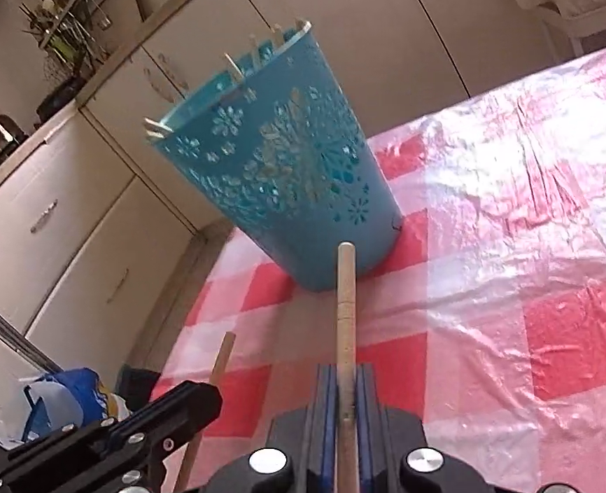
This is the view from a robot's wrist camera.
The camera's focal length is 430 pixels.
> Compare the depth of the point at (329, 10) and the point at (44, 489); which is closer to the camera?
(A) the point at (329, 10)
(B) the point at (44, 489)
B
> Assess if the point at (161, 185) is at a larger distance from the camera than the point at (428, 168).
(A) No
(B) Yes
B
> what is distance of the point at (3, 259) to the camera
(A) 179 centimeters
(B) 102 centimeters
B
